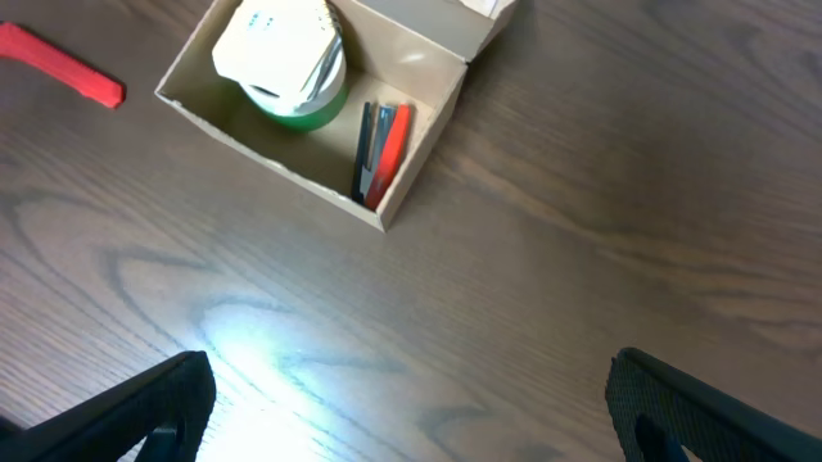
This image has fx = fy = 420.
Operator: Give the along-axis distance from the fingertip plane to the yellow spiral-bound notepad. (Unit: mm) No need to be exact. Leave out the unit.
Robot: 268
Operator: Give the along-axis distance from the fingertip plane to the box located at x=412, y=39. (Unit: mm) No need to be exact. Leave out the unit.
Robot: 280
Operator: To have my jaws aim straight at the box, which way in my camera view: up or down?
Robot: up
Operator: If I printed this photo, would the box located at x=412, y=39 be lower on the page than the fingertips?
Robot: no
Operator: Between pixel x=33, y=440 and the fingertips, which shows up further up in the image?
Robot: the fingertips
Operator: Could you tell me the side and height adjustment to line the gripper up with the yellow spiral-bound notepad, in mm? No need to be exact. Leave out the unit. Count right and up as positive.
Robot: -98, +73
